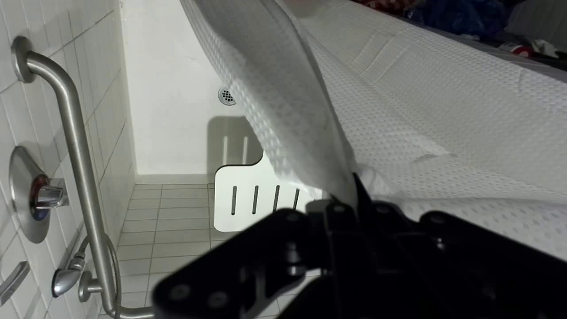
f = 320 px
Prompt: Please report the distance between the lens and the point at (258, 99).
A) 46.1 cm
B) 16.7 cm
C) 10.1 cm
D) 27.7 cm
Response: B

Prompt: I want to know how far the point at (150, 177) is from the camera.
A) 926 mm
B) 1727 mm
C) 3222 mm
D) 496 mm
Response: B

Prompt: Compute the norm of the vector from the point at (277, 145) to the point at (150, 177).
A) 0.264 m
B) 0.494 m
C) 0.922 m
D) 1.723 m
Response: D

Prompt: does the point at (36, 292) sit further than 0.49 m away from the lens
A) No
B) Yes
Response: B

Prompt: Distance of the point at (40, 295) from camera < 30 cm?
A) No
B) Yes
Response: A

